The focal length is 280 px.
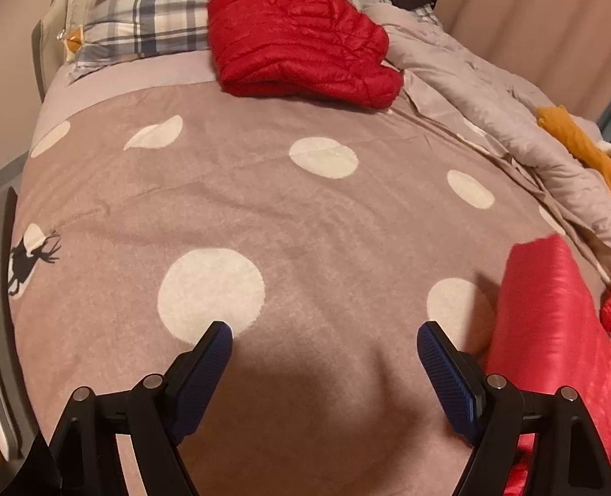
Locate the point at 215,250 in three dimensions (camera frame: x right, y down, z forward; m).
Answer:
(-0.062, 0.002, 0.185)

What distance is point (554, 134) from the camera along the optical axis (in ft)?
1.46

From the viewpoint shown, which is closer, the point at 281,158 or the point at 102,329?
the point at 102,329

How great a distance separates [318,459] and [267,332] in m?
0.08

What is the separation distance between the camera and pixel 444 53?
546mm

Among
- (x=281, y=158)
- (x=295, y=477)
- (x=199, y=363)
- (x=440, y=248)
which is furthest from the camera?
(x=281, y=158)

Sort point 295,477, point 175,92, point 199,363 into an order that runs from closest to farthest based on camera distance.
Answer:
1. point 199,363
2. point 295,477
3. point 175,92

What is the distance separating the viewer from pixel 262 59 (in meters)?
0.28

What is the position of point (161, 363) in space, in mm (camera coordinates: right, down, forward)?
(-83, 65, 134)

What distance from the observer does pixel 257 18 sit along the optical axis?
0.995 feet

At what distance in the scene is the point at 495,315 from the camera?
0.636ft

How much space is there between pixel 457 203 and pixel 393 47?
0.52 meters

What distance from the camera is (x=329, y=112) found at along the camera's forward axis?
333mm

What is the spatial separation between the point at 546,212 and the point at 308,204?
1.279 ft

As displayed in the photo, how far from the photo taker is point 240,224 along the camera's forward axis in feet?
0.66

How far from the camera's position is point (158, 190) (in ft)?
0.68

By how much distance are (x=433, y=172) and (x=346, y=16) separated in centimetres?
31.5

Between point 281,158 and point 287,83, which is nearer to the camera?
point 281,158

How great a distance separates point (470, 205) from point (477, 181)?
0.223ft

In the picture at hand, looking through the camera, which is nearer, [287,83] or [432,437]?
[432,437]

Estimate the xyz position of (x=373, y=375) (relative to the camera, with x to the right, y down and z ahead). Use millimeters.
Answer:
(40, 77, 153)

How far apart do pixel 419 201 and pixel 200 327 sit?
22.5cm

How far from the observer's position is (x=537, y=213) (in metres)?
0.31
